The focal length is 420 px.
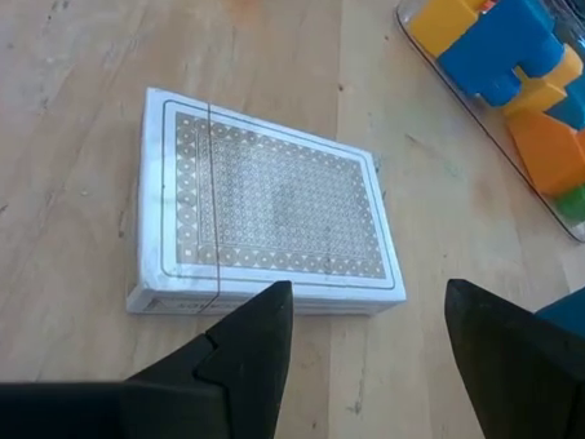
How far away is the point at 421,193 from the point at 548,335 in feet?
0.51

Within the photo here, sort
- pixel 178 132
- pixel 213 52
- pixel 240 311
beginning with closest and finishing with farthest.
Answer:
1. pixel 240 311
2. pixel 178 132
3. pixel 213 52

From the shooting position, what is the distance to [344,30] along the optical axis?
0.821 feet

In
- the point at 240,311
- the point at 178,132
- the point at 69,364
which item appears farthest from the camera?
the point at 178,132

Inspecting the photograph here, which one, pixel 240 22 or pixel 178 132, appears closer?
pixel 178 132

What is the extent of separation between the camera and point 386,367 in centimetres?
15.4

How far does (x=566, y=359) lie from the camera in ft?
0.19

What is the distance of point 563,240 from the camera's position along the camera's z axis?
28.5 centimetres

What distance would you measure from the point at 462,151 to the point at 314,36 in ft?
0.39

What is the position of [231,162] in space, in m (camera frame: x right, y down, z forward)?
(-0.019, -0.018, 0.136)

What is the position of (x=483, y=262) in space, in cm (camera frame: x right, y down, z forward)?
(10.5, 2.4, 21.9)

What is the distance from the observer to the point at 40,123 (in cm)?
12.9

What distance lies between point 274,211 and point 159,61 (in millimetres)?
78

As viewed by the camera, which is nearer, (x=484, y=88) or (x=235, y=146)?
(x=235, y=146)

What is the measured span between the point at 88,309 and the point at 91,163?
0.04 m

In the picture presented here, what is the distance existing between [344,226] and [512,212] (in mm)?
170

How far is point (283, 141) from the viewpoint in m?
0.15

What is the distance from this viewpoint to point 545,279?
247 mm

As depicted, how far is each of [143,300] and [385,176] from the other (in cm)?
13.5

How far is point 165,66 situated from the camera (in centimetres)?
16.4

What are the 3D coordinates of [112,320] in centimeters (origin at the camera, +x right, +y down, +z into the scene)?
(-4.7, 2.7, 11.4)

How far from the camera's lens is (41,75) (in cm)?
13.6

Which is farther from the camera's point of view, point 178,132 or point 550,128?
point 550,128
